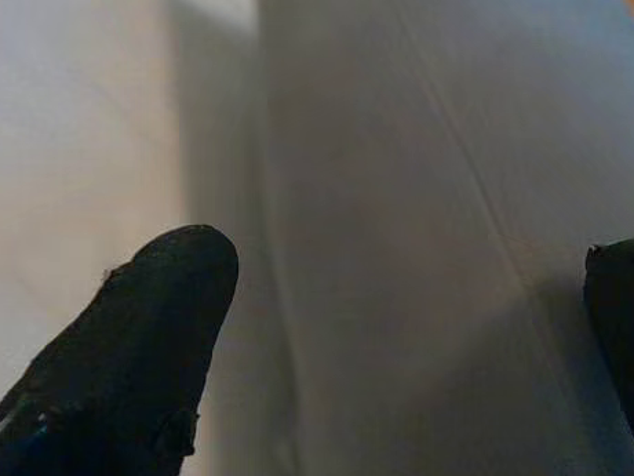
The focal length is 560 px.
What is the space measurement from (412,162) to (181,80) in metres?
0.21

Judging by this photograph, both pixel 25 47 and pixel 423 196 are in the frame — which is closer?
pixel 423 196

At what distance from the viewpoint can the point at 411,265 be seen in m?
0.12

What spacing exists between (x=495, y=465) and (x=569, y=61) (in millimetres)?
103

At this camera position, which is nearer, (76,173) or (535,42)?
(535,42)

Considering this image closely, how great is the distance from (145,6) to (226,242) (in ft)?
0.92

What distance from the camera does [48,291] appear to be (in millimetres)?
219

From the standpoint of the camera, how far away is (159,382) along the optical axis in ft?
0.23

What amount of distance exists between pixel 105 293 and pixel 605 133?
11.1 centimetres

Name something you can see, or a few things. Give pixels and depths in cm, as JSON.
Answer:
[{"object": "grey pillow", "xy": [465, 226], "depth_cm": 11.3}]

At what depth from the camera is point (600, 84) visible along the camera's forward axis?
0.447 ft

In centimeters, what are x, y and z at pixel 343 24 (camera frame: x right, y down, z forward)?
(0.8, -6.6, 17.0)

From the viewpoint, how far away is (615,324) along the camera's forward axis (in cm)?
8.5

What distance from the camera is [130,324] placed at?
0.07m

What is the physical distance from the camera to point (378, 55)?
15.4cm

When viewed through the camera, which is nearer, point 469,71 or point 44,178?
point 469,71

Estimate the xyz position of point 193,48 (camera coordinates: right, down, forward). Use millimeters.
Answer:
(-72, -111, 330)

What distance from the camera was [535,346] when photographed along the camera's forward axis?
95 mm
